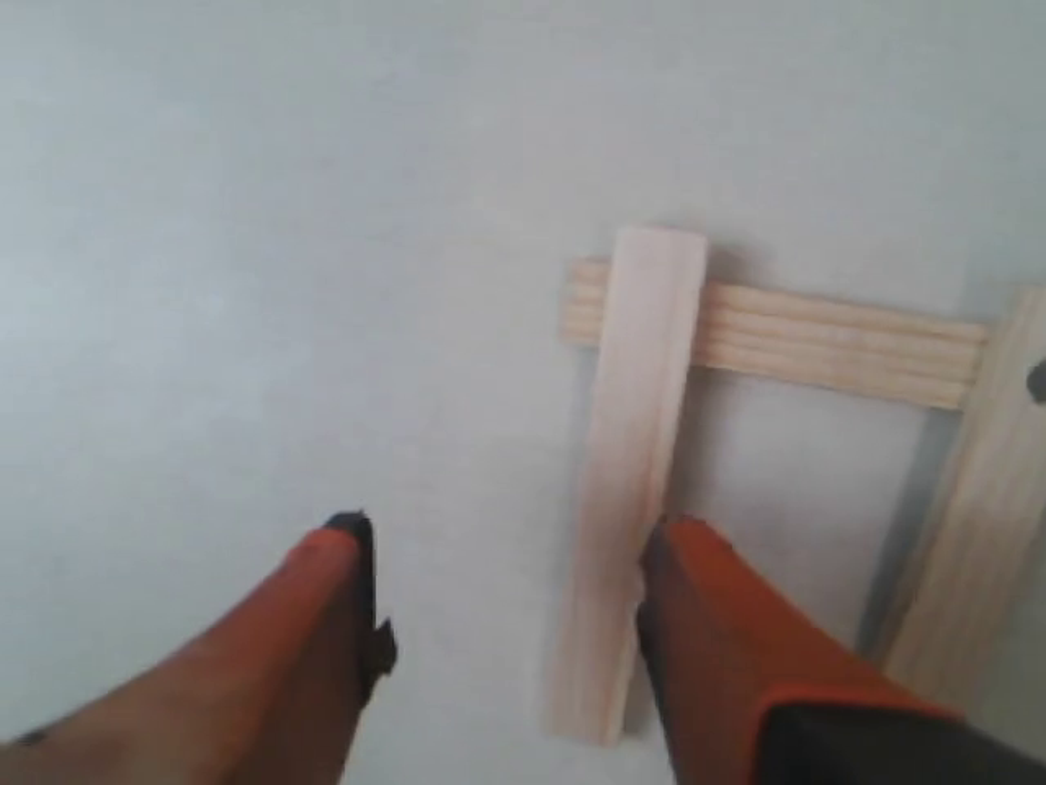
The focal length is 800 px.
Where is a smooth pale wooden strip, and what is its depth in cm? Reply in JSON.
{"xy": [659, 262], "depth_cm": 15.1}
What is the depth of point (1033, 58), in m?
0.160
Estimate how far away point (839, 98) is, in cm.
16.2
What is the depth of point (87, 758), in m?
0.059
